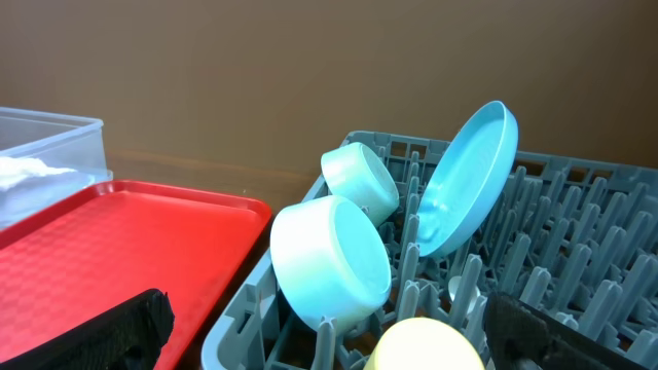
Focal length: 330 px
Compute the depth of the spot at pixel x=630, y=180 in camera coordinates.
The spot at pixel x=630, y=180 is at a depth of 19.8 inches.

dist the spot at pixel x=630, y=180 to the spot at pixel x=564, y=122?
The spot at pixel x=564, y=122 lies at a distance from the spot at pixel x=630, y=180 of about 5.1 inches.

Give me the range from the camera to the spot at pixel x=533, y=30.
The depth at the spot at pixel x=533, y=30 is 18.6 inches.

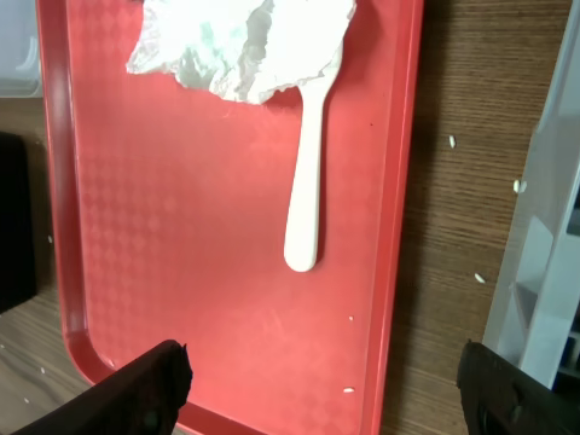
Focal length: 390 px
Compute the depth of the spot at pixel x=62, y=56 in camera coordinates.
The spot at pixel x=62, y=56 is at a depth of 12.9 inches.

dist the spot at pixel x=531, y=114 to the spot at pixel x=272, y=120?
The spot at pixel x=272, y=120 lies at a distance from the spot at pixel x=531, y=114 of about 5.6 inches.

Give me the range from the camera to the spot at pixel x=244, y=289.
The depth at the spot at pixel x=244, y=289 is 10.9 inches.

